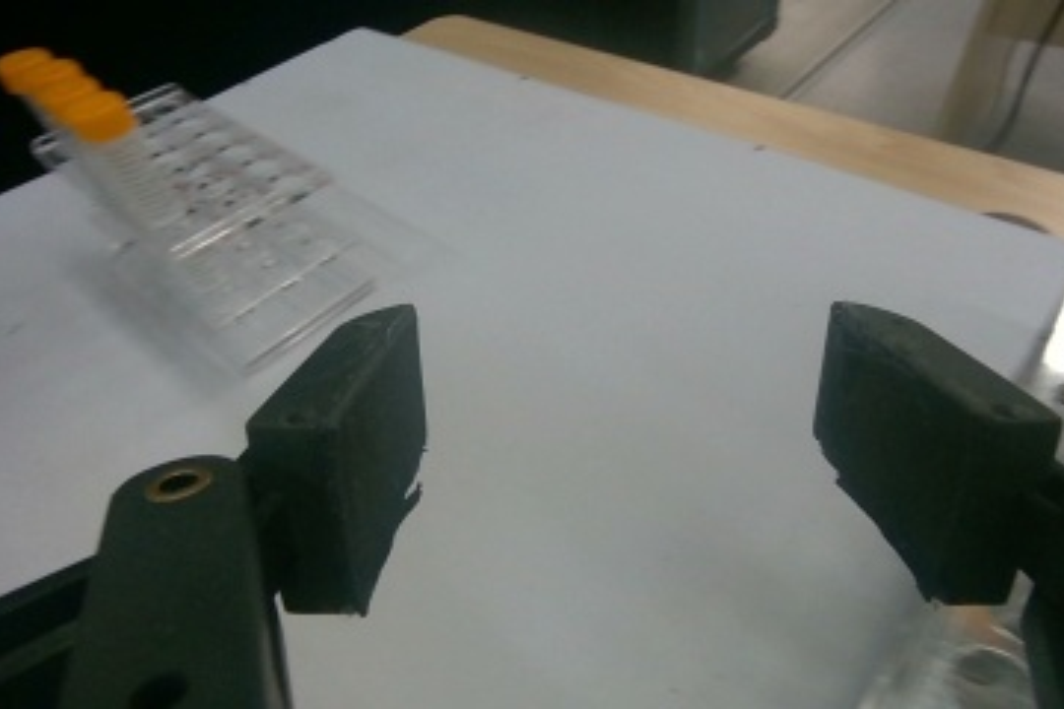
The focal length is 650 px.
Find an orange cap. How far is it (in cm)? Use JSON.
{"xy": [96, 116], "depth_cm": 24.1}
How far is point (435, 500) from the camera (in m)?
0.258
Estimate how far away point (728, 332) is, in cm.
30.8
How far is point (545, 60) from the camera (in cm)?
56.3
